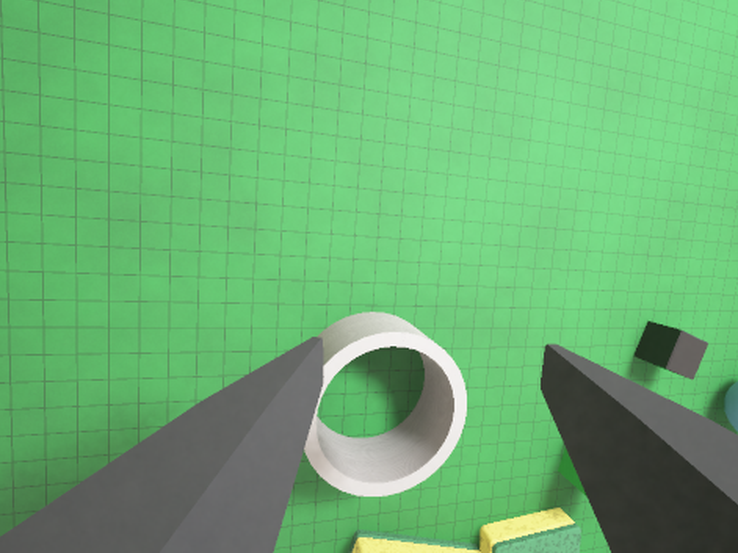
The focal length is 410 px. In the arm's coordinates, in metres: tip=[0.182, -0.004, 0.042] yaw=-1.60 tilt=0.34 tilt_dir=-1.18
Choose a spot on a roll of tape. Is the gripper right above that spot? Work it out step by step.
Roll of tape: at (411, 437)
Spot straight below the gripper: (360, 296)
Offset right in the image ≈ 0.029 m
Offset up in the image ≈ -0.085 m
Image right, in the arm's axes = (cos(yaw), sin(yaw)) = (cos(-1.60), sin(-1.60)) = (-0.029, -1.000)
Image up, in the arm's axes = (-sin(yaw), cos(yaw)) = (1.000, -0.029)
Move = offset right * image right + offset up * image up = 0.029 * (-0.029, -1.000) + (-0.085) * (1.000, -0.029) = (-0.086, -0.027) m
Target = tip + move = (0.182, -0.004) + (-0.086, -0.027) = (0.096, -0.031) m
Distance to move = sqrt((-0.086)^2 + (-0.027)^2) = 0.090 m
Lined up (within 0.02 m)? 0.090 >= 0.02, so no
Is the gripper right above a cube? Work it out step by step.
Cube: at (671, 350)
Spot straight below the gripper: (360, 296)
Offset right in the image ≈ 0.223 m
Offset up in the image ≈ -0.039 m
Image right, in the arm's axes = (cos(yaw), sin(yaw)) = (cos(-1.60), sin(-1.60)) = (-0.029, -1.000)
Image up, in the arm's axes = (-sin(yaw), cos(yaw)) = (1.000, -0.029)
Move = offset right * image right + offset up * image up = 0.223 * (-0.029, -1.000) + (-0.039) * (1.000, -0.029) = (-0.045, -0.222) m
Target = tip + move = (0.182, -0.004) + (-0.045, -0.222) = (0.137, -0.226) m
Distance to move = sqrt((-0.045)^2 + (-0.222)^2) = 0.227 m
Lined up (within 0.02 m)? 0.227 >= 0.02, so no
